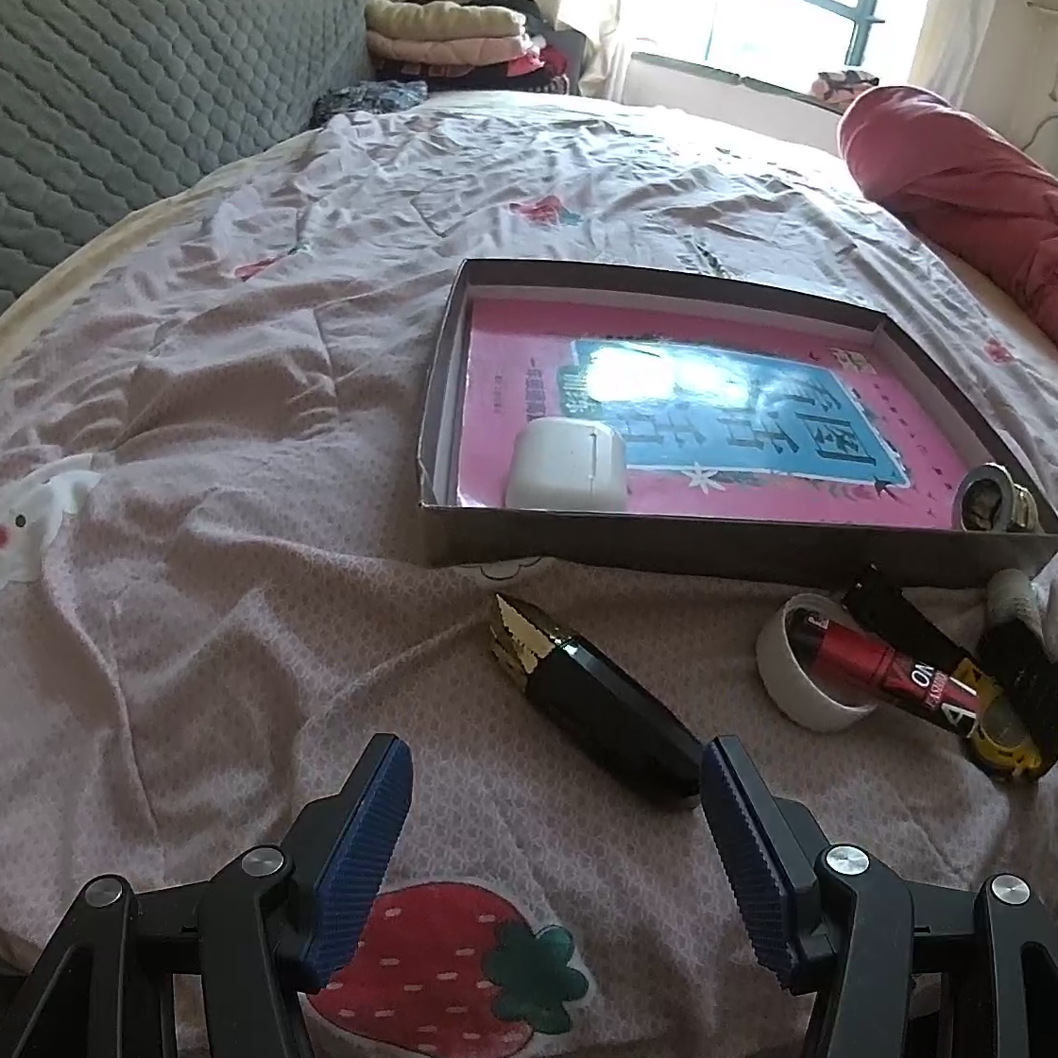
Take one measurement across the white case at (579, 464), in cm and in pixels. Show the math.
True span ~ 4.2 cm
Endpoints: (511, 461), (624, 466)
Span in pixels = sqrt((624 - 511)**2 + (466 - 461)**2) = 113 px
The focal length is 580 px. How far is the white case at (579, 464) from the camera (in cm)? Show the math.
Distance = focal length * true span / span in pixels = 580 * 4.2 / 113 = 21.6 cm
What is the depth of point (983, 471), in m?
0.22
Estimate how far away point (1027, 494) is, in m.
0.21
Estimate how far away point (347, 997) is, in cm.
12.2
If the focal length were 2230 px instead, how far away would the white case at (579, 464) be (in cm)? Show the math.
Distance = focal length * true span / span in pixels = 2230 * 4.2 / 113 = 82.9 cm
